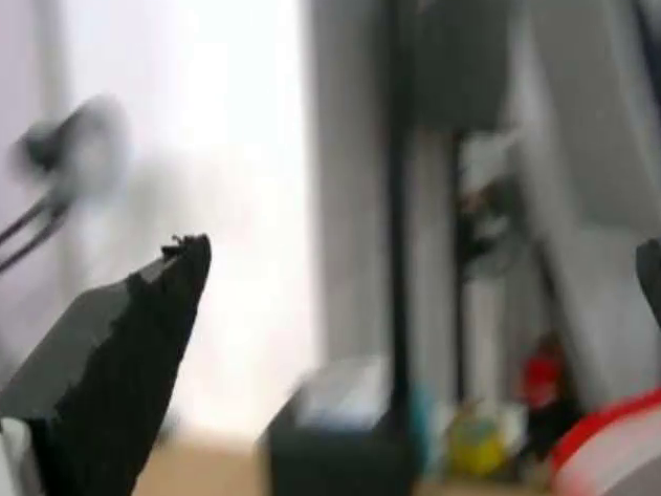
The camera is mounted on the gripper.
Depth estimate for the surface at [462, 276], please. 1504 mm or so.
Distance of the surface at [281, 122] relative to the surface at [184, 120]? About 191 mm apart.
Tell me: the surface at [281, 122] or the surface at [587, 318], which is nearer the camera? The surface at [281, 122] is closer.
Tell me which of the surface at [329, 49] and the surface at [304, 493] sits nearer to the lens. The surface at [304, 493] is closest.
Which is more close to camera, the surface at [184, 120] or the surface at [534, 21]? The surface at [184, 120], it seems.
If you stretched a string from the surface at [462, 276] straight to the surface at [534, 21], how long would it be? Best guess: 727 mm.
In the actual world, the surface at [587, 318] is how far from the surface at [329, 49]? Around 2099 mm.
